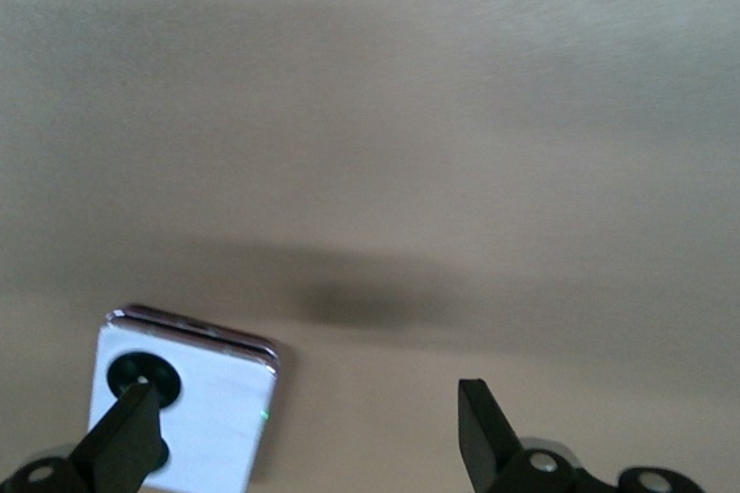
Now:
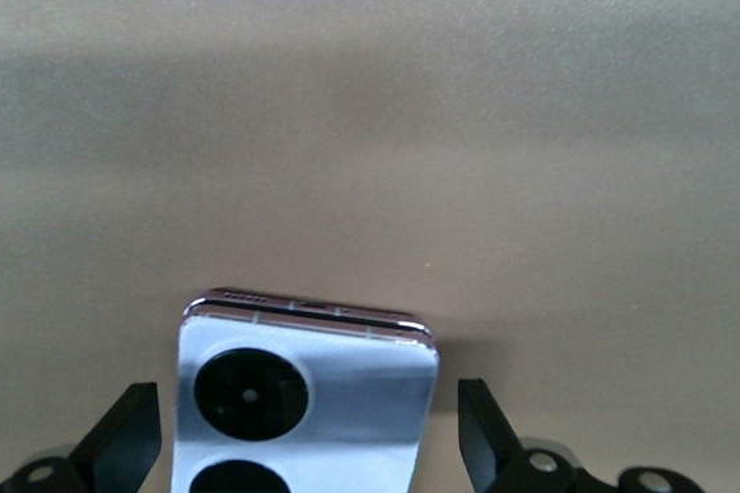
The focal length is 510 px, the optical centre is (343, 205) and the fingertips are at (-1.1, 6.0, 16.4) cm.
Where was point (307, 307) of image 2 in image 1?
[191, 326]
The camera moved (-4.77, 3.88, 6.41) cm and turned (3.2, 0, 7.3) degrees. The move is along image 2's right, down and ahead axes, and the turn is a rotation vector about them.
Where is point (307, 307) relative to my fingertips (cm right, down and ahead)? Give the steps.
Same point in image 1: (191, 326)
Lens distortion: small
Without the rotation = (191, 326) rotated by (-3.2, 0, -7.3) degrees = (207, 375)
Shift in x = 207 − 307 = -100 px
Pixels from centre = 207 − 343 = -136 px
Depth = (focal length × move right − pixels from centre × move ahead) ÷ shift = (510 × (-4.77) − (-136) × 6.41) ÷ (-100) = (-2432.7 − (-871.76)) ÷ (-100) = -1560.94 ÷ (-100) = 15.6 cm
Right of the camera = (x − centre x) × depth ÷ focal length = (307 − 343) × 15.6 ÷ 510 = -1.1 cm
Down from the camera = (y − centre y) × depth ÷ focal length = (307 − 205) × 15.6 ÷ 510 = 3.1 cm
From the fingertips = (right, down, depth) − fingertips = (-1.1, 3.1, 15.6) − (-1.1, 6.0, 16.4) = (0.0, -2.9, -0.8) cm
Between the fingers? no
